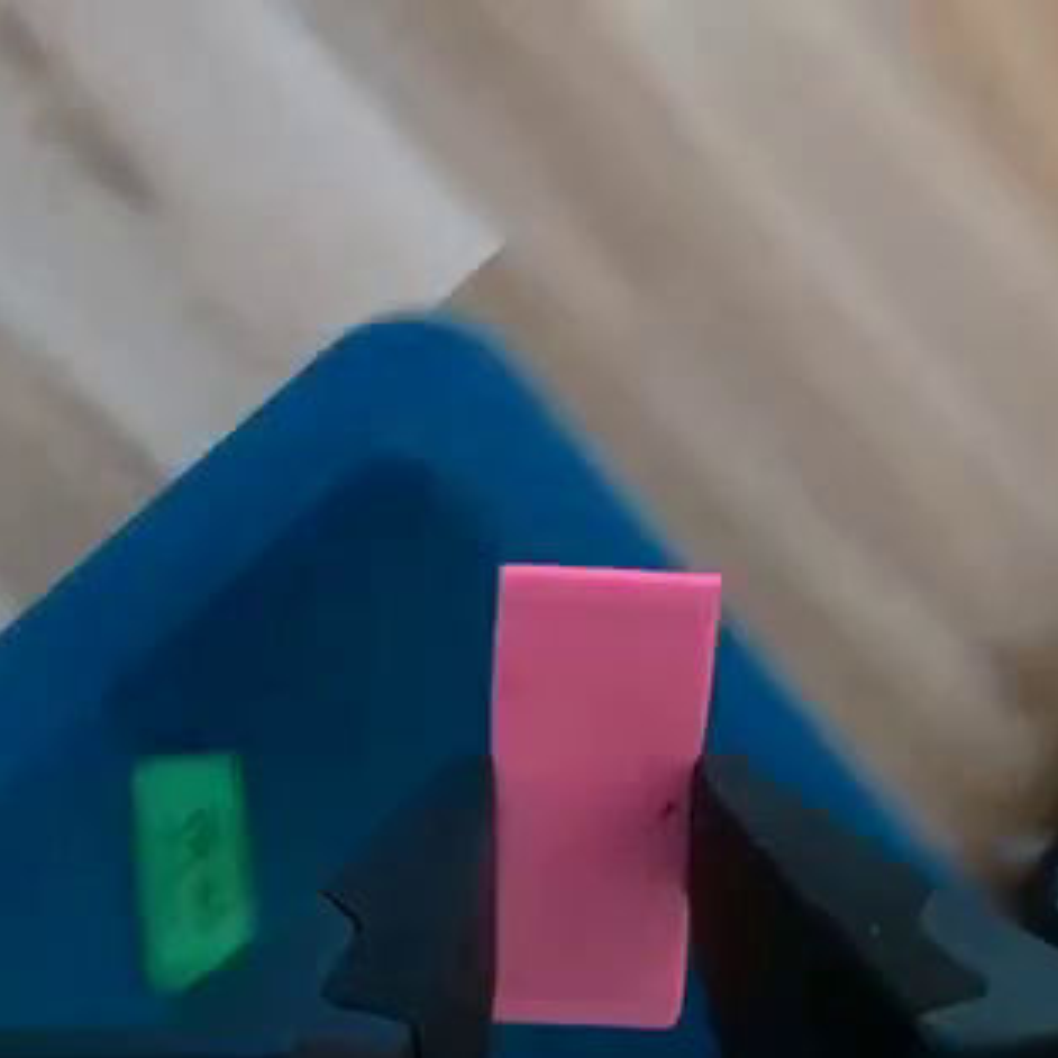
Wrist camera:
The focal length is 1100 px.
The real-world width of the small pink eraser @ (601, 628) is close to 1.7 centimetres.
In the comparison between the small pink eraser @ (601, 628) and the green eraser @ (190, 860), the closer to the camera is the small pink eraser.
